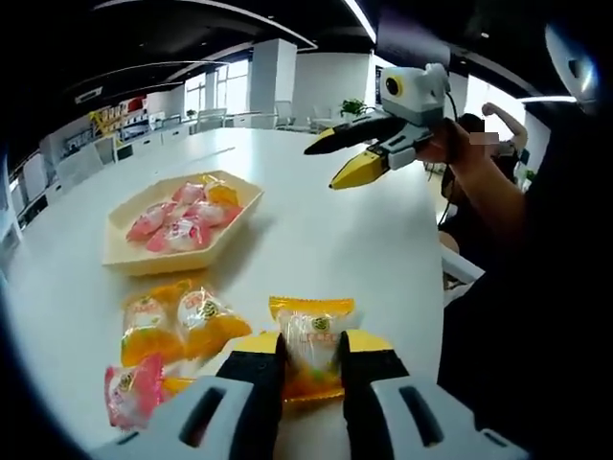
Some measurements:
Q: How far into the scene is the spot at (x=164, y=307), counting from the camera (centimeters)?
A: Close to 10.6 centimeters.
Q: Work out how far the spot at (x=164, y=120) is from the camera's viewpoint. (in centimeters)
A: The camera is 279.7 centimeters from the spot at (x=164, y=120).
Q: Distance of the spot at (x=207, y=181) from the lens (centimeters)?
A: Approximately 23.3 centimeters.
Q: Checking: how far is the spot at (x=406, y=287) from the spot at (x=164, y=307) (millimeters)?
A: Just about 197 millimeters.
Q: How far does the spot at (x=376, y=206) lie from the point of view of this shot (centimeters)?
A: It's roughly 29.2 centimeters from the lens.
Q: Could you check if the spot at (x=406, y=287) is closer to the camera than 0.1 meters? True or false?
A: False
